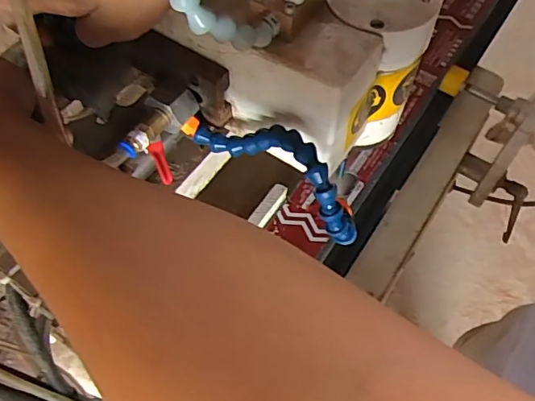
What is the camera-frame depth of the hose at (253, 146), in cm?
34.8
